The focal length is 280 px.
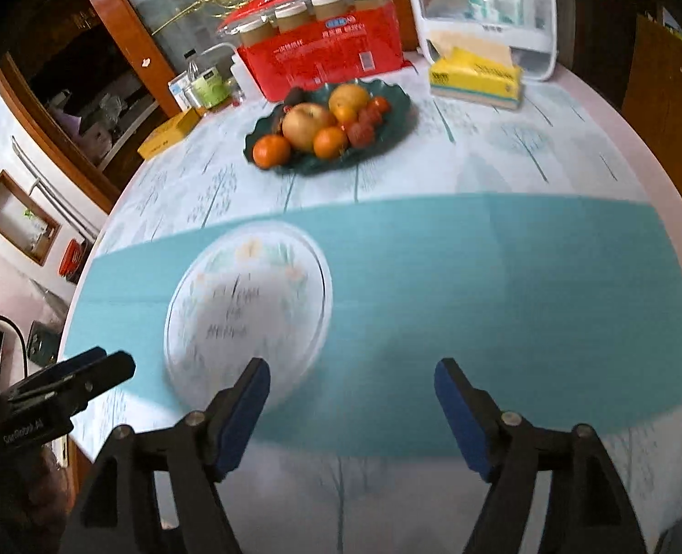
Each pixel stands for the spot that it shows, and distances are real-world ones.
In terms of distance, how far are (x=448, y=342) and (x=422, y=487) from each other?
0.107 metres

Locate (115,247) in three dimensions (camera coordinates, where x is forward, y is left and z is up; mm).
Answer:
(424, 453, 64)

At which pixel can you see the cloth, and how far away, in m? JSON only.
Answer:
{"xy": [510, 293], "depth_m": 0.188}

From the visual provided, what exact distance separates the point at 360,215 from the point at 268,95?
401mm

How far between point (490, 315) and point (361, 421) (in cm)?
12.2

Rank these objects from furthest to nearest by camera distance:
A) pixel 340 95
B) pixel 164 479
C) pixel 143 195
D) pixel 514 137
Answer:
pixel 143 195
pixel 340 95
pixel 514 137
pixel 164 479

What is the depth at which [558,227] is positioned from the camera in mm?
198

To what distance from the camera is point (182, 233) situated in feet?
1.149

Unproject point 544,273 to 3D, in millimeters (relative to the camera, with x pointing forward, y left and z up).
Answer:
(185, -167, 4)

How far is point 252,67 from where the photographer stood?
1.305 feet

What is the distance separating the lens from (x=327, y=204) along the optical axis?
0.287m

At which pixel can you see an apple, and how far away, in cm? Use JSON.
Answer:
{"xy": [307, 124], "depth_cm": 28.8}

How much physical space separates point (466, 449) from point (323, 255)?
0.207 m

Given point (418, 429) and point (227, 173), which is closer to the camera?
point (418, 429)

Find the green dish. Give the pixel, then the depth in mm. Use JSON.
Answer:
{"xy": [396, 110], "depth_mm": 324}

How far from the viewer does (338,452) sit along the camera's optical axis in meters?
0.171

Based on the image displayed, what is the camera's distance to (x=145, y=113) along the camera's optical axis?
1.199m

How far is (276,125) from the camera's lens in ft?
1.079

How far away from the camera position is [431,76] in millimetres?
320

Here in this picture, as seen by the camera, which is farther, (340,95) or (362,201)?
(340,95)
